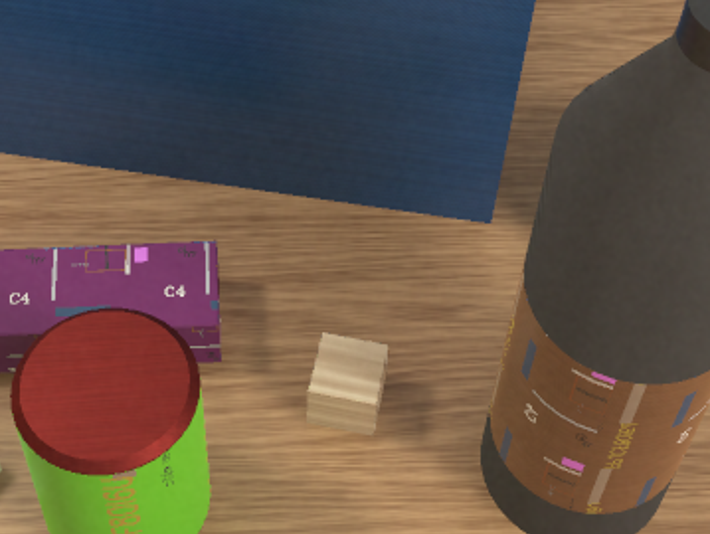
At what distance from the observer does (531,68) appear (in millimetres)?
828

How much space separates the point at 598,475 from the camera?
608 mm

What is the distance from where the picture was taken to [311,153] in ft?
2.430

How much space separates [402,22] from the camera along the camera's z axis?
2.135ft

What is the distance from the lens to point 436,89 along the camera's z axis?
0.686 metres

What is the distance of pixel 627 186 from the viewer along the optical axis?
472 millimetres

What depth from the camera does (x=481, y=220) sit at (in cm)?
76.7
